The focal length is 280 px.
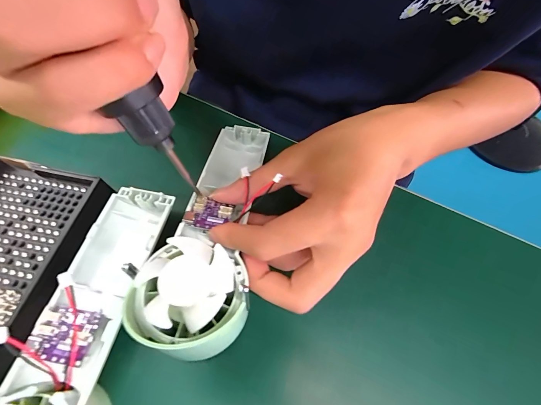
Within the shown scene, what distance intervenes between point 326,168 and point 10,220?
223 millimetres

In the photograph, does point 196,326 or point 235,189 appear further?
point 235,189

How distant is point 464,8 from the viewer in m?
0.22

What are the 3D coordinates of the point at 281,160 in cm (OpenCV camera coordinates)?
(0.8, -2.8, 18.4)

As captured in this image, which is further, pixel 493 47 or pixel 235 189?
pixel 493 47

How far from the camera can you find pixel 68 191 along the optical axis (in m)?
0.21

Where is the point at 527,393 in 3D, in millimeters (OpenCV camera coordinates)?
(290, 215, 324)

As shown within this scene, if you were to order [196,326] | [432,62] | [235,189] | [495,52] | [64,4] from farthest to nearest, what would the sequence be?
[432,62]
[495,52]
[235,189]
[196,326]
[64,4]

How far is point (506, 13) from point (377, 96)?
11.8 centimetres

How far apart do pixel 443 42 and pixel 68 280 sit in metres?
0.34

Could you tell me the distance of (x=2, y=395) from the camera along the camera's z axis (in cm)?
14.5

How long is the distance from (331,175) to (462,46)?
19.6 cm

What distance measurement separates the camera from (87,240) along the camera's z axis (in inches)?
7.12

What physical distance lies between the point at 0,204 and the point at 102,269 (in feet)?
0.34

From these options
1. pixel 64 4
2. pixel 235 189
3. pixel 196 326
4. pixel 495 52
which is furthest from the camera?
pixel 495 52

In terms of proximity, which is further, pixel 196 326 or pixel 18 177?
pixel 18 177

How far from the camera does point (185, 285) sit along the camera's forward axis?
0.15 metres

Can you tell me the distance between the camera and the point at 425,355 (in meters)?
0.50

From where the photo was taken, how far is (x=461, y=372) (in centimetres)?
43.1

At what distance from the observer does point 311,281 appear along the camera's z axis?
15.7 centimetres

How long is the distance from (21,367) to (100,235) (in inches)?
2.91

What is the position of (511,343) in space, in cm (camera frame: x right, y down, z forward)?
(30.7, 17.8, 36.1)

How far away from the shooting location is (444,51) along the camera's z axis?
9.66 inches
